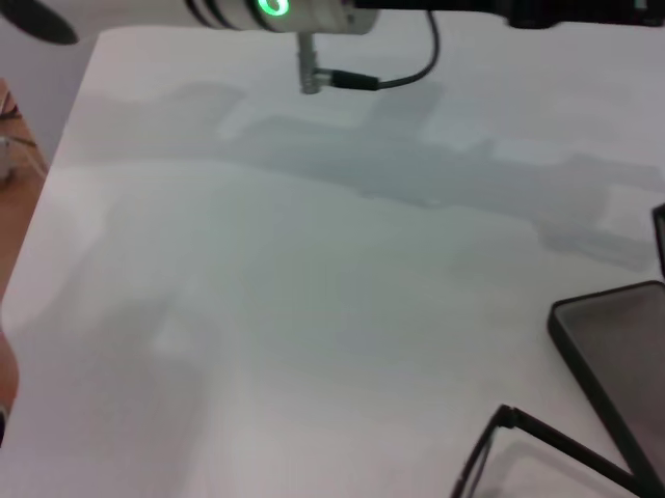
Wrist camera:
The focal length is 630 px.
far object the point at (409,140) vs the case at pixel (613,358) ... The point at (409,140).
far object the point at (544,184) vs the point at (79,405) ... The point at (544,184).
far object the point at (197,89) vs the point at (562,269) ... The point at (197,89).
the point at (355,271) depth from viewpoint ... 36 centimeters.
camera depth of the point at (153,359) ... 33 centimeters.
